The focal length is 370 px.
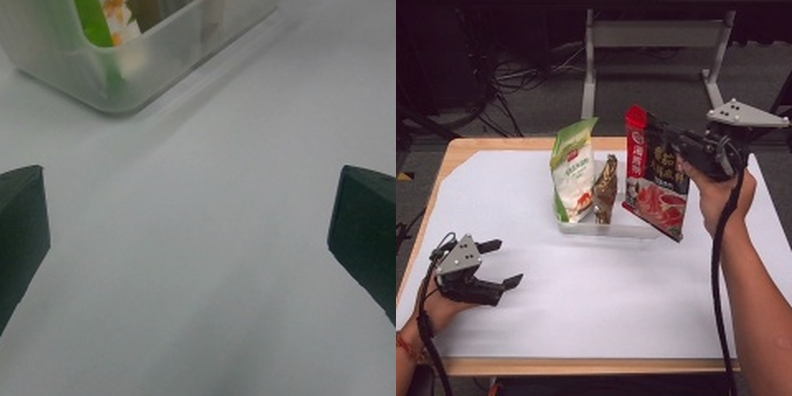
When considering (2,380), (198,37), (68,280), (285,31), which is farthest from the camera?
(285,31)

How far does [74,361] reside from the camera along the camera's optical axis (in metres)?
0.137

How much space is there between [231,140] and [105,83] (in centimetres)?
8.2

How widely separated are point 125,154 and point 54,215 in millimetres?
56

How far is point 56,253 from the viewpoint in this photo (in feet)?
0.557

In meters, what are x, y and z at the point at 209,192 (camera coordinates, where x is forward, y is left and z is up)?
(0.195, -0.006, 0.003)

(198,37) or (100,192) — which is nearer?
(100,192)

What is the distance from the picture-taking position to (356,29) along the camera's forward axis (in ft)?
1.034

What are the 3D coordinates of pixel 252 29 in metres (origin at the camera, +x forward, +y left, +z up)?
(0.314, -0.045, 0.143)

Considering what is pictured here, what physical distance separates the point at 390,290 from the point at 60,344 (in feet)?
0.391

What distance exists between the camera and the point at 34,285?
0.158 m

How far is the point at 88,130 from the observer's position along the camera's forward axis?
0.230 meters

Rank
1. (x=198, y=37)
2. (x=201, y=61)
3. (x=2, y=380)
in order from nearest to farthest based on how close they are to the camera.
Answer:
1. (x=2, y=380)
2. (x=198, y=37)
3. (x=201, y=61)

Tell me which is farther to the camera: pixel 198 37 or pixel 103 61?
pixel 198 37

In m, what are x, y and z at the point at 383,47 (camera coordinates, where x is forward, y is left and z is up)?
(0.294, -0.142, 0.116)

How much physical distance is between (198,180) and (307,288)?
78mm

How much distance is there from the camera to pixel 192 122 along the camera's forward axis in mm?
234

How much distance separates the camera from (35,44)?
0.224m

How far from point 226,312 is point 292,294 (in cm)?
2.9

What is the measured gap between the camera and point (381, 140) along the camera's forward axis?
0.222 m

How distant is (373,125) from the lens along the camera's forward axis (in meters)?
0.232

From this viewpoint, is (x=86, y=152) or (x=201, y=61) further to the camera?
(x=201, y=61)

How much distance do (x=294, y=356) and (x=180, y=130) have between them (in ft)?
0.468
